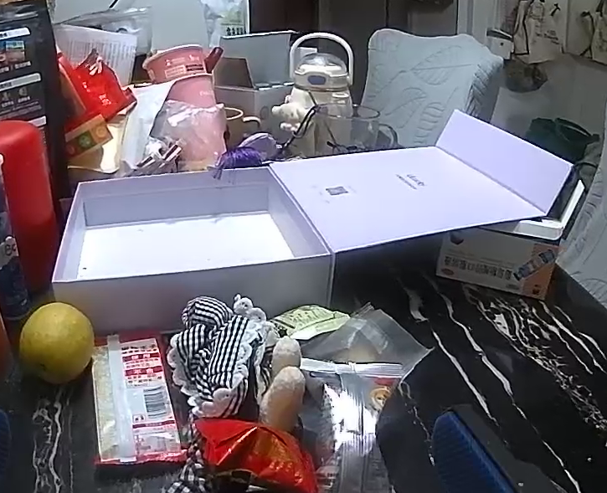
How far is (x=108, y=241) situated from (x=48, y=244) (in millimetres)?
94

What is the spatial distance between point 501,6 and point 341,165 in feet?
6.307

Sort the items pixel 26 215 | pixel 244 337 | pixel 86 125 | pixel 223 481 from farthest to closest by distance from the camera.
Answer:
pixel 86 125, pixel 26 215, pixel 244 337, pixel 223 481

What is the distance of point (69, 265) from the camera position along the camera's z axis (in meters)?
0.423

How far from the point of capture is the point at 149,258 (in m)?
0.500

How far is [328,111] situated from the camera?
0.725 meters

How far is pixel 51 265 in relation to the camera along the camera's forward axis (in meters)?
0.444

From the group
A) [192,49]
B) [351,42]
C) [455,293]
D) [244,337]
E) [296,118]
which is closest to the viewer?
[244,337]

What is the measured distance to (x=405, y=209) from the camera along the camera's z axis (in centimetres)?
47.1

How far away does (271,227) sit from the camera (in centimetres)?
57.4

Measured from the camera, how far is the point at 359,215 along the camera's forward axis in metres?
0.464

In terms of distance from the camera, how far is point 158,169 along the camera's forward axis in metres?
0.575

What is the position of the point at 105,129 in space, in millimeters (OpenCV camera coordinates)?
(-224, -137, 548)

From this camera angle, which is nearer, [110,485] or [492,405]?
[110,485]

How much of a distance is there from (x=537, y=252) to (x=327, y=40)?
0.450 metres

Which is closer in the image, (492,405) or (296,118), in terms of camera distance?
(492,405)

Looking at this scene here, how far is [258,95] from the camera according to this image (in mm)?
788

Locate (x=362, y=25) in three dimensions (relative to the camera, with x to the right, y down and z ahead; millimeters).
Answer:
(471, -1598, 3501)

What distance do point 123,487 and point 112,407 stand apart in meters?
0.061

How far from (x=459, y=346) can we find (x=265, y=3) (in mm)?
3987

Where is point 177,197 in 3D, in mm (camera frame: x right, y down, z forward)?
(-143, -56, 573)

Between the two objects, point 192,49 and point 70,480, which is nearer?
point 70,480

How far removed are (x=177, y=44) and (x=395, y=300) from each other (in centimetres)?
94.5
